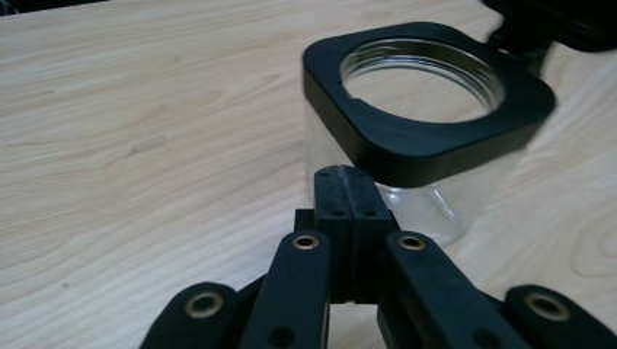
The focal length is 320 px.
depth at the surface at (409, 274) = 6.2 centimetres
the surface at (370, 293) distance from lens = 8.6 centimetres
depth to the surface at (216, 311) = 5.5 centimetres
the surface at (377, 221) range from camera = 8.2 centimetres
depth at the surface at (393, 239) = 7.5 centimetres
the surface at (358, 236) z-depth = 8.2 centimetres
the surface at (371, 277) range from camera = 8.5 centimetres
